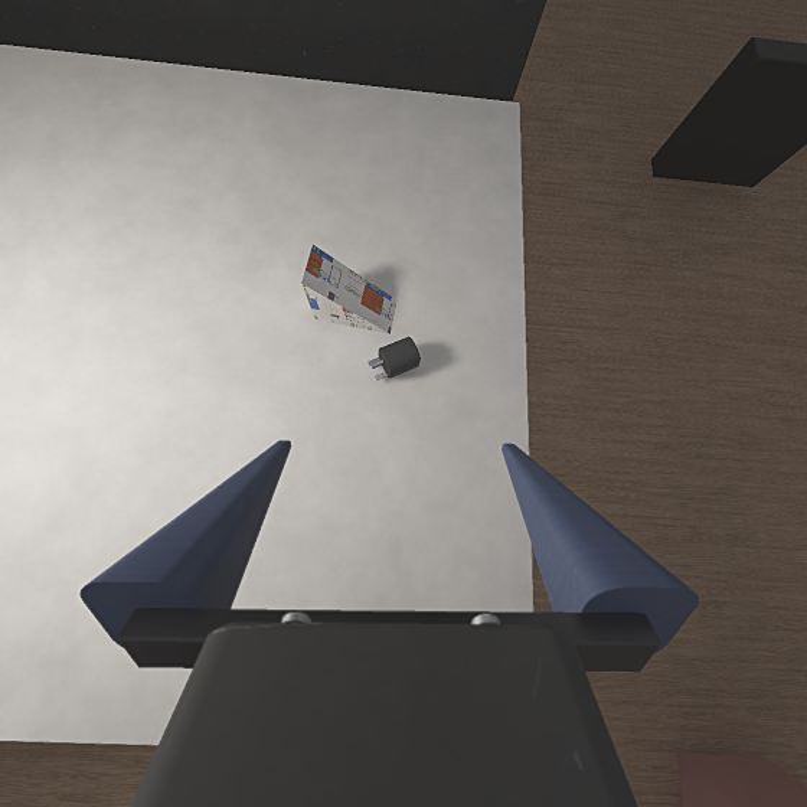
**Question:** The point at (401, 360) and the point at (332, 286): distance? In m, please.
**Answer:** 0.13

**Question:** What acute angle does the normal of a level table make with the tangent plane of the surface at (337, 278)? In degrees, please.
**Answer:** 50

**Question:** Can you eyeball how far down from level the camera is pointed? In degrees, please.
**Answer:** 76

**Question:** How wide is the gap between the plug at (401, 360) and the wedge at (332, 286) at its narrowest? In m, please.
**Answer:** 0.03

